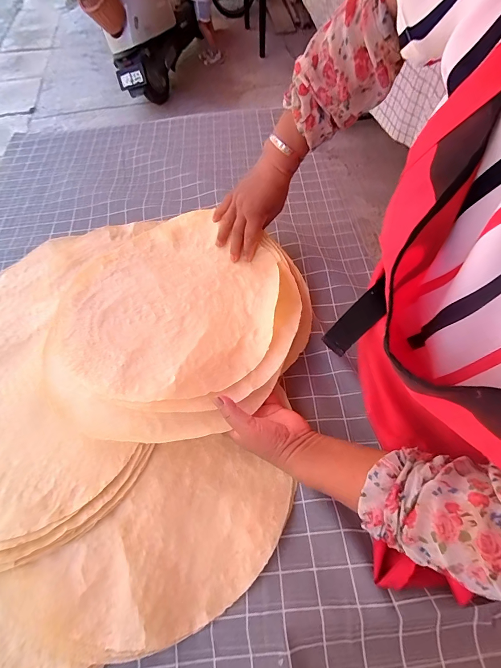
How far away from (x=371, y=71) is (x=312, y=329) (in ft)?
1.075

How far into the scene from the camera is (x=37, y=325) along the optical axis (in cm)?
53.6

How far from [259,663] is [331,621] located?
83 millimetres

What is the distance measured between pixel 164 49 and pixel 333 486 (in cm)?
286.4

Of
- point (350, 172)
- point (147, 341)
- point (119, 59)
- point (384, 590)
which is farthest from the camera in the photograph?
point (119, 59)

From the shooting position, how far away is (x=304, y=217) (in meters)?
0.676

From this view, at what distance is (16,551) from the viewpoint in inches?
14.39

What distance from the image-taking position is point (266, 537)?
377 millimetres

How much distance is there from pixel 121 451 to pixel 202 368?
0.491ft

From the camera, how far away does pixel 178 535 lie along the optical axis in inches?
15.25

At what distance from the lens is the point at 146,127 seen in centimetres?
87.3

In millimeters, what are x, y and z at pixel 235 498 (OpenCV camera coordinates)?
(-18, 209, 406)

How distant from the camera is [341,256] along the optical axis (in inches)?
24.34

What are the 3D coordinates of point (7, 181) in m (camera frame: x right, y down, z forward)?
(-0.585, -0.367, 0.785)

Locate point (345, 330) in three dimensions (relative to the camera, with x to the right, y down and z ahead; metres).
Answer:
(0.109, -0.004, 0.373)

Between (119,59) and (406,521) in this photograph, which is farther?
(119,59)

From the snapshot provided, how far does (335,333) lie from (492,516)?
0.211 meters

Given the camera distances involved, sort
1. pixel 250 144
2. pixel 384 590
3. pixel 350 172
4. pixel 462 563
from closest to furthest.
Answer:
pixel 462 563
pixel 384 590
pixel 250 144
pixel 350 172

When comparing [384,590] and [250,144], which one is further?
[250,144]

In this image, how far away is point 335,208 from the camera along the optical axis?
688 millimetres

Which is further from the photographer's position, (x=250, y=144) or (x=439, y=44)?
(x=250, y=144)

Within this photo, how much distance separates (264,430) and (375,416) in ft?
0.455

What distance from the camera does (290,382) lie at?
0.494 metres
